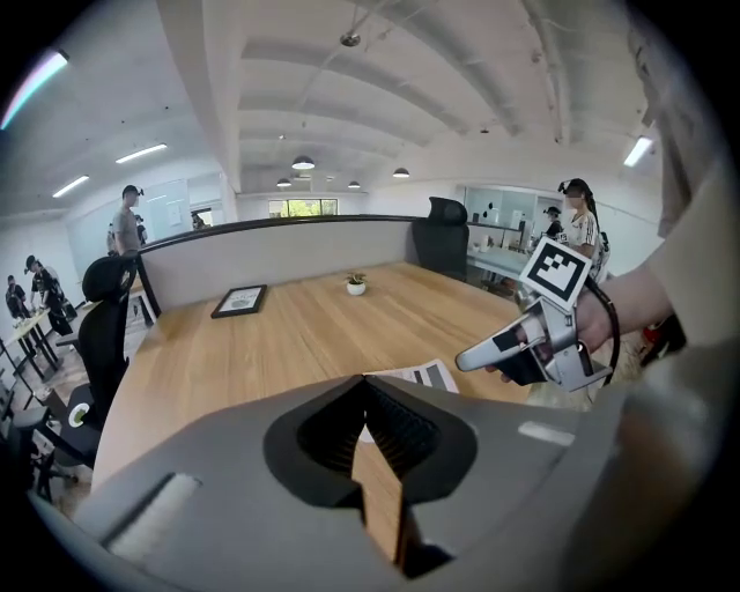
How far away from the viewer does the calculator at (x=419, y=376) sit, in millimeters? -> 286 mm, roughly.
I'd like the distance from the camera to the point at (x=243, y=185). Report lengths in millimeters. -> Roughly 4328 mm.
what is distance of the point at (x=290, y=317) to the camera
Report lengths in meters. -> I'd say 0.475 m.
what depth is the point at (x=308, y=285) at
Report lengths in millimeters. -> Roughly 684 mm.
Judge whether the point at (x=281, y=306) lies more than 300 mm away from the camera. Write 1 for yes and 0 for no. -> 1
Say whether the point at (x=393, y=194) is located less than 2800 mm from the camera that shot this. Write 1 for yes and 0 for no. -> 0
